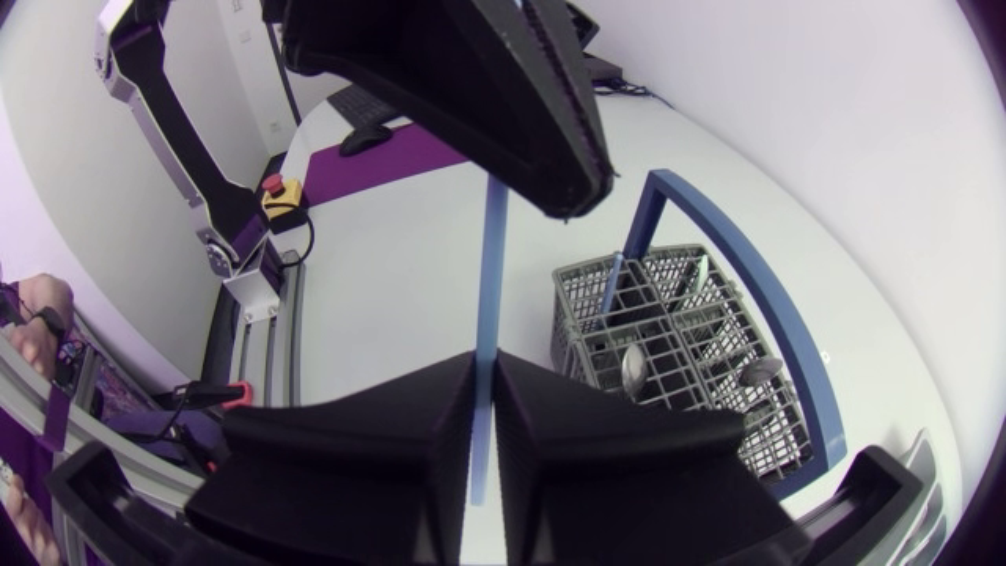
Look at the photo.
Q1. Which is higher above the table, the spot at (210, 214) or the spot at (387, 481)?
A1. The spot at (387, 481) is higher.

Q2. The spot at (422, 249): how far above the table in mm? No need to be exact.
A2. Its height is 0 mm.

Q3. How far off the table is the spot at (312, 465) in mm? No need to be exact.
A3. It's 285 mm up.

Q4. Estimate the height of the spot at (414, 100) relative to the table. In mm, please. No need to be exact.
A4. Its height is 306 mm.

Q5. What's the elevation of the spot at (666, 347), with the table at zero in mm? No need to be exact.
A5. Its height is 120 mm.

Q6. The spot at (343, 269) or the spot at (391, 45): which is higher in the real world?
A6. It's the spot at (391, 45).

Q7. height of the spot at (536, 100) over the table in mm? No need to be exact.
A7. Its height is 309 mm.

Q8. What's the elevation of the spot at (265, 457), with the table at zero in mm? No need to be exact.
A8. Its height is 285 mm.

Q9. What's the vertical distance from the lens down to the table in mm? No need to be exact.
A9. It's 329 mm up.

